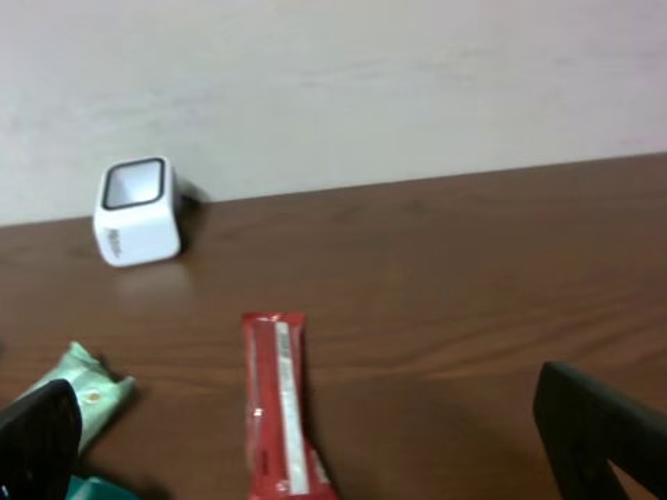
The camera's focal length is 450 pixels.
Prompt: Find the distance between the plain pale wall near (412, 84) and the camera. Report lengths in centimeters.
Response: 53.3 cm

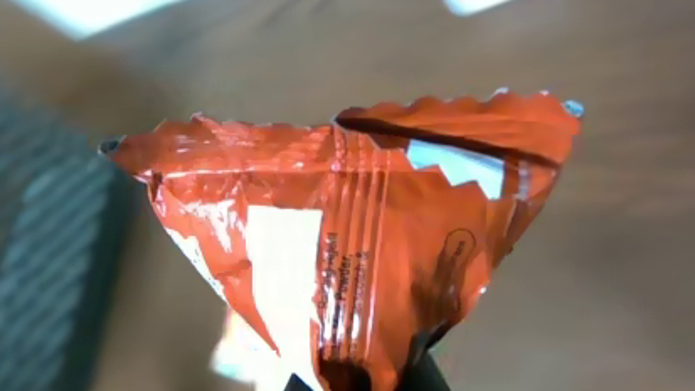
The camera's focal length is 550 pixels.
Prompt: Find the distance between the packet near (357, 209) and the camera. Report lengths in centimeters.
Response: 7.5 cm

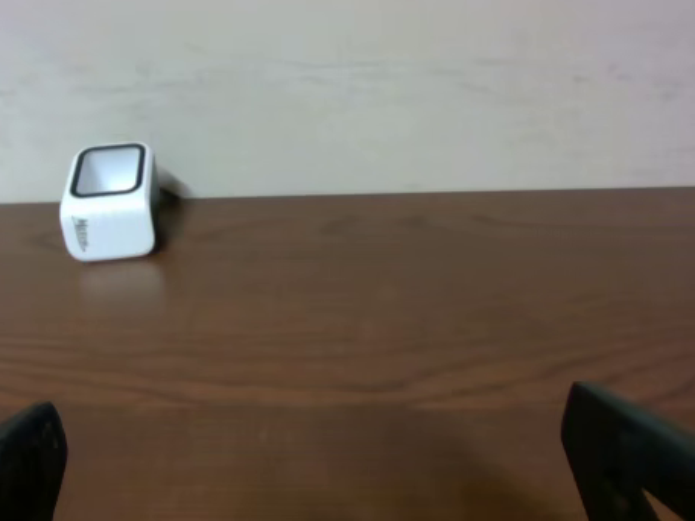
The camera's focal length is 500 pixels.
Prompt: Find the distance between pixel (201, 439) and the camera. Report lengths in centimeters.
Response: 29.1 cm

